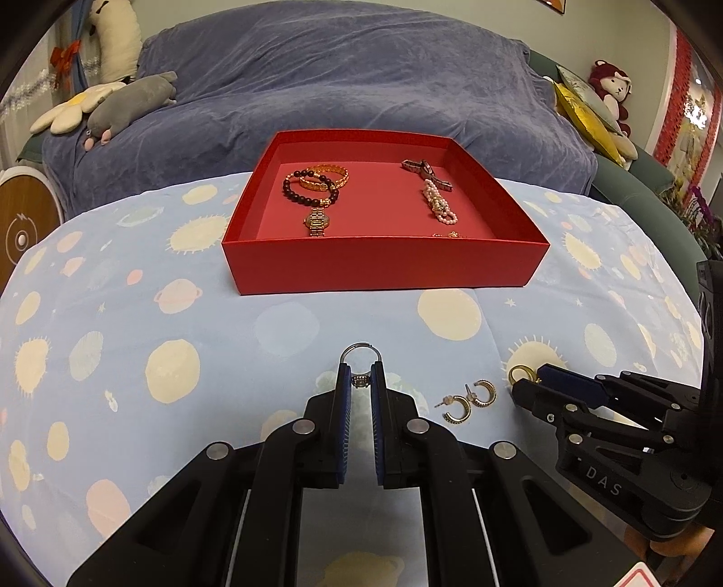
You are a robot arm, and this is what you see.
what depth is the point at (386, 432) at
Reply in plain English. The depth is 8 cm.
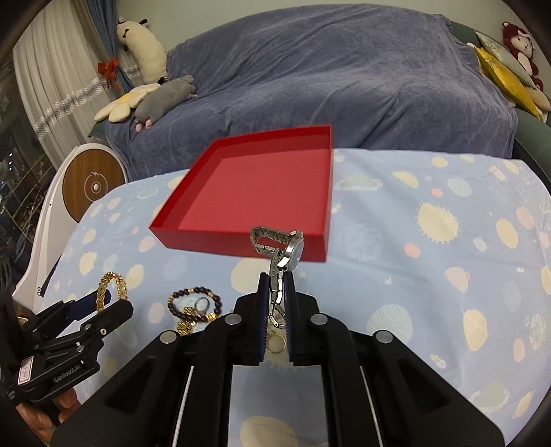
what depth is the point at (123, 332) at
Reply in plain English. The depth is 21 cm.
